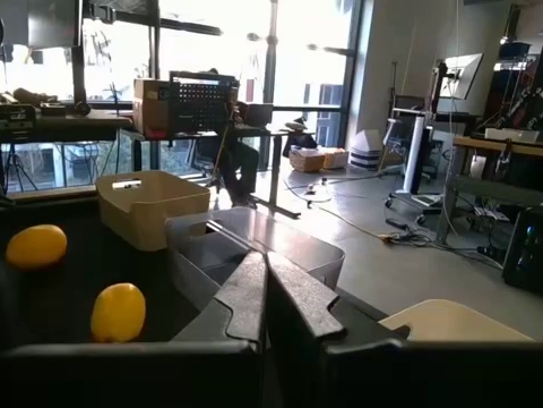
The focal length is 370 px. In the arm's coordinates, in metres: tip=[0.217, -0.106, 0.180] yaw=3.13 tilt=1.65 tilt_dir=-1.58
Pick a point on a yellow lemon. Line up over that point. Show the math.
Yellow lemon: at (119, 307)
Spot straight below the gripper: below the image
Gap right in the image ≈ -0.111 m
Gap up in the image ≈ 0.211 m
Image right, in the arm's axes = (cos(yaw), sin(yaw)) = (cos(3.13), sin(3.13)) = (-1.000, 0.012)
Image up, in the arm's axes = (-sin(yaw), cos(yaw)) = (-0.012, -1.000)
Move = gap right · image right + gap up · image up = -0.111 · (-1.000, 0.012) + 0.211 · (-0.012, -1.000) = (0.108, -0.212) m
Goal = tip + move = (0.217, -0.106) + (0.108, -0.212) = (0.325, -0.318) m
Length of the move = √(0.108² + (-0.212)²) = 0.238 m
Lined up already (within 0.02 m)? 0.238 ≥ 0.02, so no
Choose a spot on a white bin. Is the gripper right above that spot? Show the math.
White bin: at (207, 254)
Spot straight below the gripper: below the image
Gap right in the image ≈ -0.039 m
Gap up in the image ≈ 0.377 m
Image right, in the arm's axes = (cos(yaw), sin(yaw)) = (cos(3.13), sin(3.13)) = (-1.000, 0.012)
Image up, in the arm's axes = (-sin(yaw), cos(yaw)) = (-0.012, -1.000)
Move = gap right · image right + gap up · image up = -0.039 · (-1.000, 0.012) + 0.377 · (-0.012, -1.000) = (0.034, -0.377) m
Goal = tip + move = (0.217, -0.106) + (0.034, -0.377) = (0.251, -0.483) m
Length of the move = √(0.034² + (-0.377)²) = 0.379 m
Lined up (within 0.02 m)? 0.379 ≥ 0.02, so no
